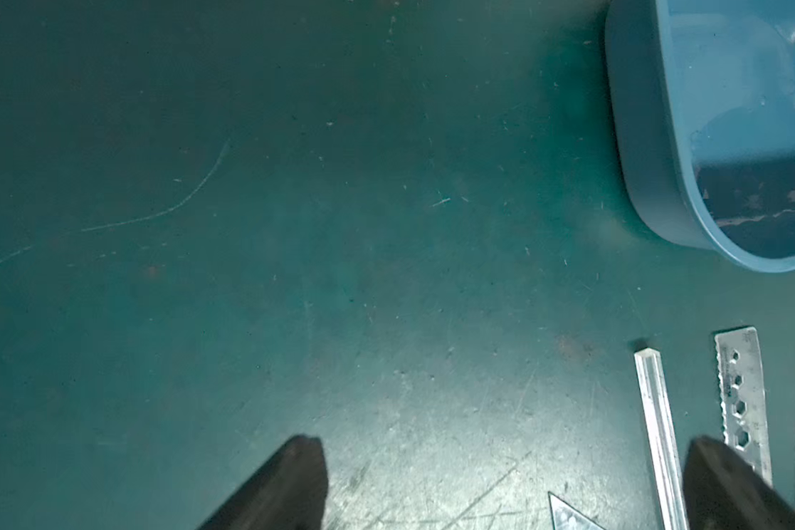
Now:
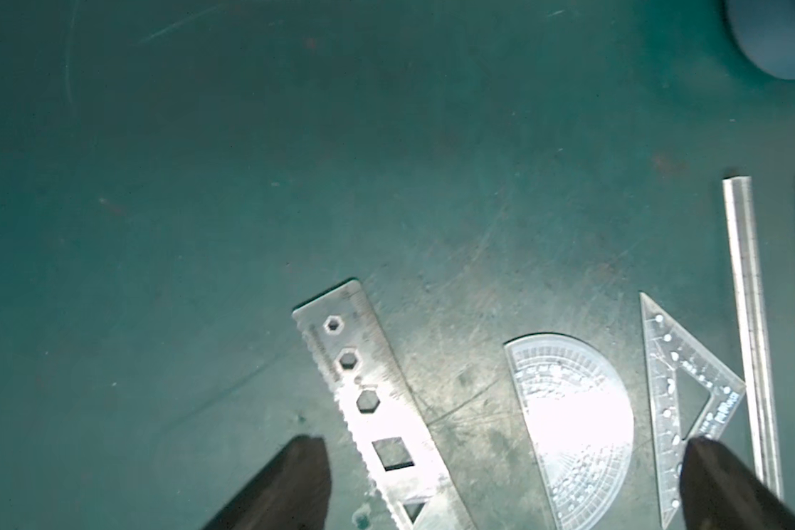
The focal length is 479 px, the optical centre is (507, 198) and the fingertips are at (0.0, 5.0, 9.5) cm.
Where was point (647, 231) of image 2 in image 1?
[555, 423]
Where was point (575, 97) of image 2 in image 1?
[466, 288]
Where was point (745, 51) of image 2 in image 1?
[645, 221]
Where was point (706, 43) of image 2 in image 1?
[606, 212]
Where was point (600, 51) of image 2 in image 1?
[492, 235]
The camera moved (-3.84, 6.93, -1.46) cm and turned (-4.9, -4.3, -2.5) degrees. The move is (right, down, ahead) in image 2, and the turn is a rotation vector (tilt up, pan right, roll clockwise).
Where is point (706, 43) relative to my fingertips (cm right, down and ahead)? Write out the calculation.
In image 1: (606, 212)
Lens distortion: small, but non-square pixels can throw off triangulation
Depth: about 26.8 cm
Right of the camera: about 11.1 cm
Down from the camera: about -8.1 cm
From the fingertips = (right, down, depth) - fingertips = (11.1, -8.1, 26.8) - (0.0, 5.0, 9.5) = (11.1, -13.1, 17.3) cm
Between the fingers? no
